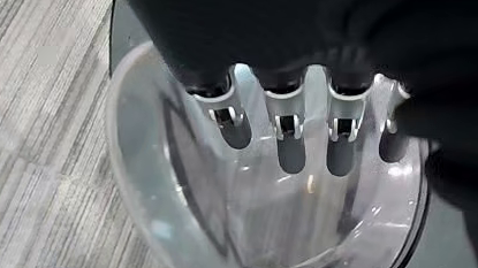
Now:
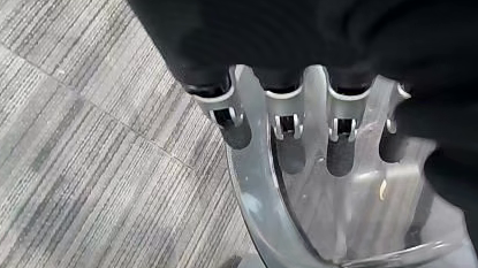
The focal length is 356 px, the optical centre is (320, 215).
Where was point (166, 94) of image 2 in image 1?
[56, 113]
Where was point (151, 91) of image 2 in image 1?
[37, 112]
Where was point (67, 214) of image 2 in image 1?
out of view
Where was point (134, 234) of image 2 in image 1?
out of view
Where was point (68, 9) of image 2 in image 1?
out of view
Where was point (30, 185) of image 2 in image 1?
out of view
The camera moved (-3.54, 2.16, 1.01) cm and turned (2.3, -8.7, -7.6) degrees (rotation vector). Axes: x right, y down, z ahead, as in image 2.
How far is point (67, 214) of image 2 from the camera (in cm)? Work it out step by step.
Same point in image 1: out of view, so can't triangulate
Depth ≈ 50.4 cm
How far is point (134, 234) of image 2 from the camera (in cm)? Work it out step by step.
Same point in image 1: out of view, so can't triangulate
Depth ≈ 56.1 cm
